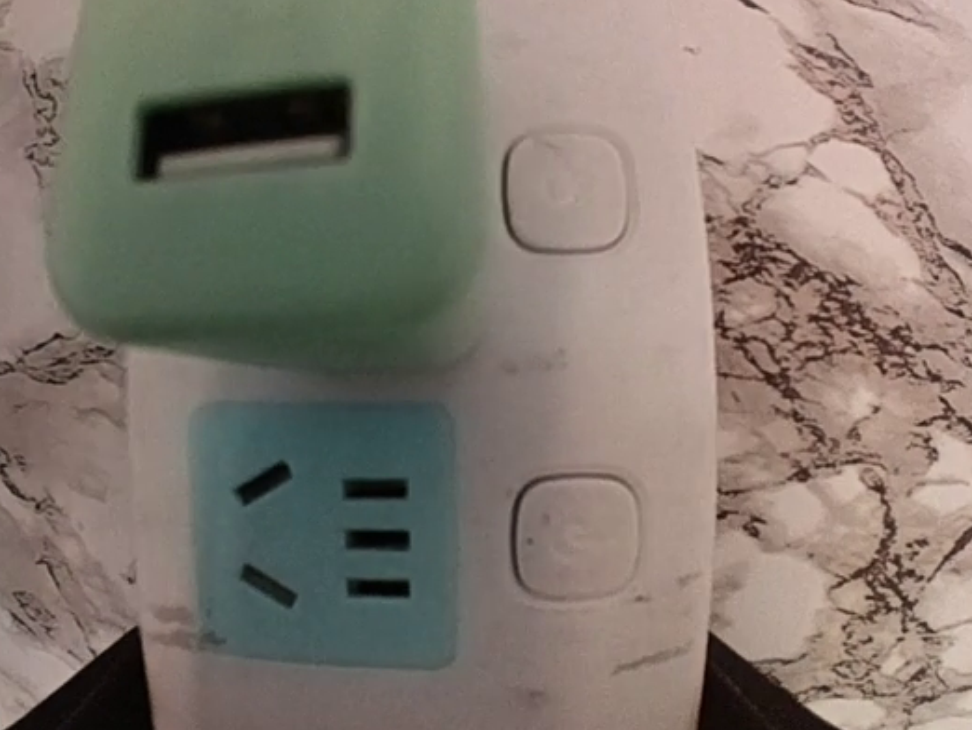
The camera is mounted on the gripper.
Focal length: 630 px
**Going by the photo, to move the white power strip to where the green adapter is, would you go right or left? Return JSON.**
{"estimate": "left"}

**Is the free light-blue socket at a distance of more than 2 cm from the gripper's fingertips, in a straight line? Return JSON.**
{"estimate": true}

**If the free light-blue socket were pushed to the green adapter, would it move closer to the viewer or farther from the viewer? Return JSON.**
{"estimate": "closer"}

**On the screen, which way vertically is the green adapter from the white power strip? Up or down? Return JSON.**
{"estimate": "up"}

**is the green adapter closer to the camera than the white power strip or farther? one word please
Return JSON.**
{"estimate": "closer"}

